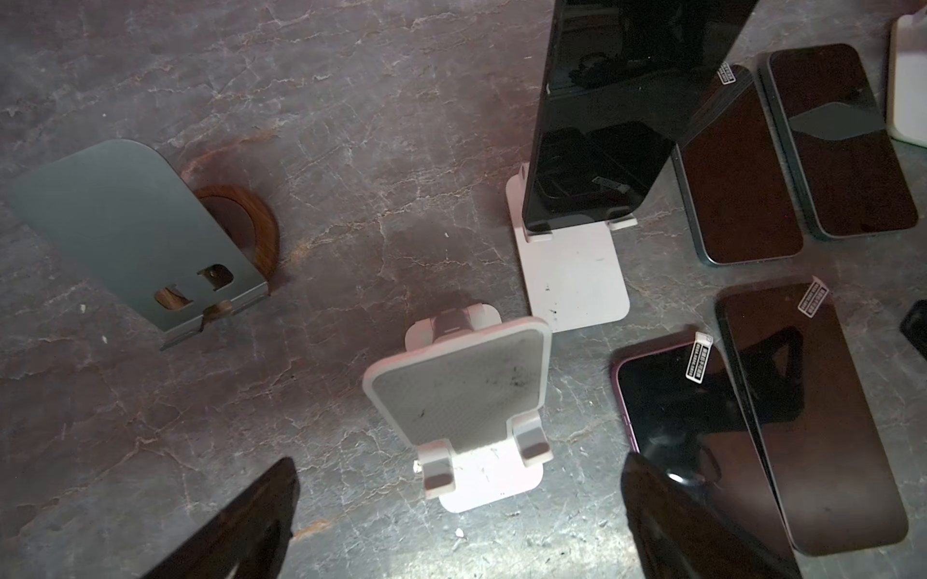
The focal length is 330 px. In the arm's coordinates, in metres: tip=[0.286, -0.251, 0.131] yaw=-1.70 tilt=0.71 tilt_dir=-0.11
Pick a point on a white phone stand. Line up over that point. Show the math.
White phone stand: pixel (458, 392)
Where the gripper would land: (458, 438)
Offset right in the image ≈ 0.000 m
Offset up in the image ≈ 0.020 m
Image right, in the arm's axes = (cos(yaw), sin(yaw)) = (cos(-1.70), sin(-1.70)) = (-0.129, -0.992)
Image up, in the arm's axes = (-sin(yaw), cos(yaw)) = (0.992, -0.129)
Move = offset right × image right + offset up × image up = 0.000 × (-0.129, -0.992) + 0.020 × (0.992, -0.129) = (0.020, -0.003) m
Goal = tip + move = (0.286, -0.251) + (0.020, -0.003) = (0.306, -0.254) m
Distance to move = √(0.020² + (-0.003)²) = 0.02022 m
Already lined up (within 0.02 m)? 0.02022 ≥ 0.02, so no
